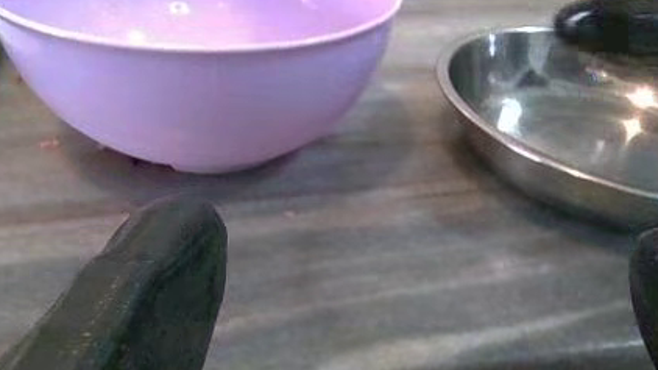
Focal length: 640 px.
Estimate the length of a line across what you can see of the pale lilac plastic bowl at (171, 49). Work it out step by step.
Actual size ≈ 11.7 cm
Edges: (3, 44), (380, 57)
Size in pixels = sqrt((380 - 3)^2 + (57 - 44)^2) = 377 px
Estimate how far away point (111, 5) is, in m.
0.262
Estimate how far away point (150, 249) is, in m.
0.079
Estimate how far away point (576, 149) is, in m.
0.276
